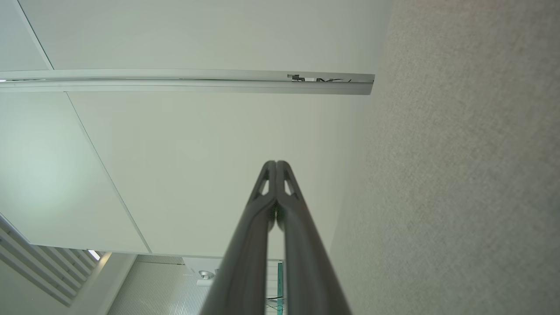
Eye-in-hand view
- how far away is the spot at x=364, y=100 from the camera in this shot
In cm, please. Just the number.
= 67.1
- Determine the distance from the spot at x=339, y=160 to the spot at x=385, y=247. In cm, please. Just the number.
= 55.5
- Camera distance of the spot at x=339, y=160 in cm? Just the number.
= 81.8
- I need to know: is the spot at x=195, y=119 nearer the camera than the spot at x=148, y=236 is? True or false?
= True.
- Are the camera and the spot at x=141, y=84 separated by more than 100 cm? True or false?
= False.
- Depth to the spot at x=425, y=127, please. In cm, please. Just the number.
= 21.0
